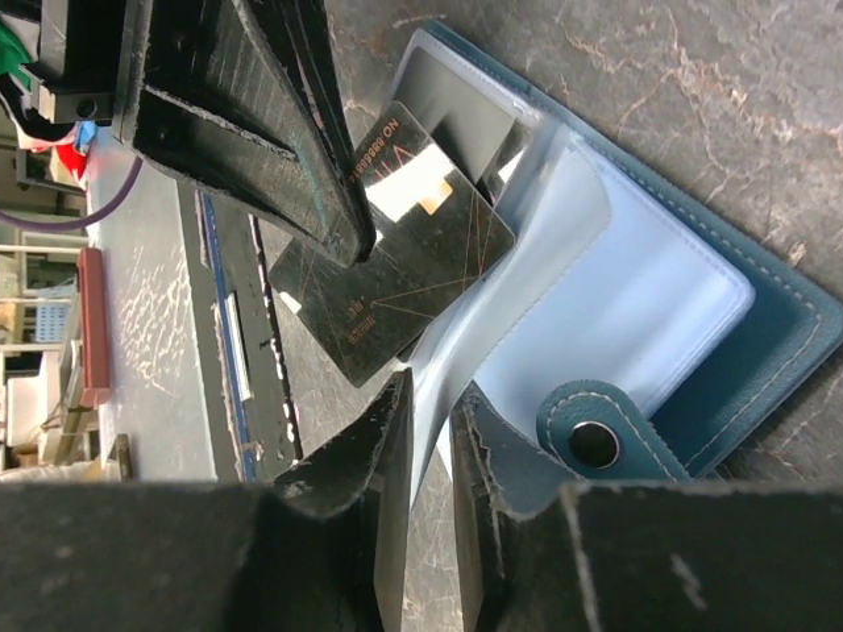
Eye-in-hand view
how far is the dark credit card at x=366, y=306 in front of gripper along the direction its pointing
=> 41 mm from the fingertips.
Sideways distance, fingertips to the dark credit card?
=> My estimate is 21 mm to the left.
